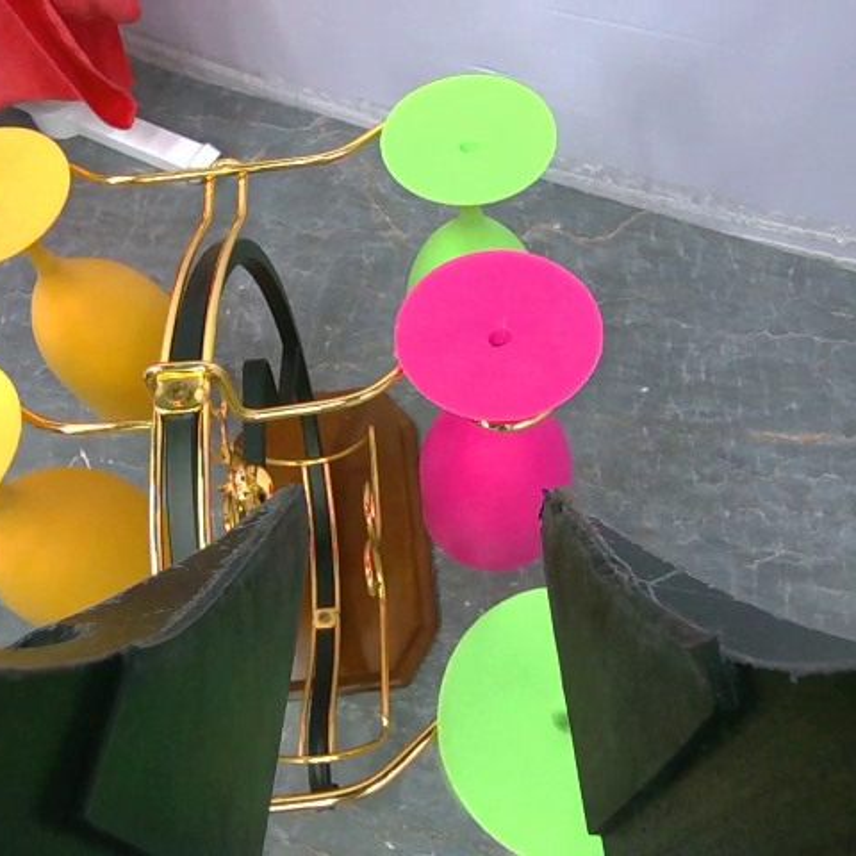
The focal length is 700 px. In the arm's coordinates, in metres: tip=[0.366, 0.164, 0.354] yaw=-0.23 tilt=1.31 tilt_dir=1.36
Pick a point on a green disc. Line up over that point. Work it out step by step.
Green disc: pixel (473, 138)
Going straight down, the gripper lands at: (457, 666)
Error right in the image ≈ 0.017 m
Error up in the image ≈ 0.192 m
Image right, in the arm's axes = (cos(yaw), sin(yaw)) = (cos(-0.23), sin(-0.23)) = (0.974, -0.228)
Image up, in the arm's axes = (-sin(yaw), cos(yaw)) = (0.228, 0.974)
Move = error right · image right + error up · image up = 0.017 · (0.974, -0.228) + 0.192 · (0.228, 0.974) = (0.060, 0.183) m
Target = tip + move = (0.366, 0.164) + (0.060, 0.183) = (0.426, 0.347) m
Length of the move = √(0.060² + 0.183²) = 0.193 m
Lined up before the move (within 0.02 m)? 0.193 ≥ 0.02, so no
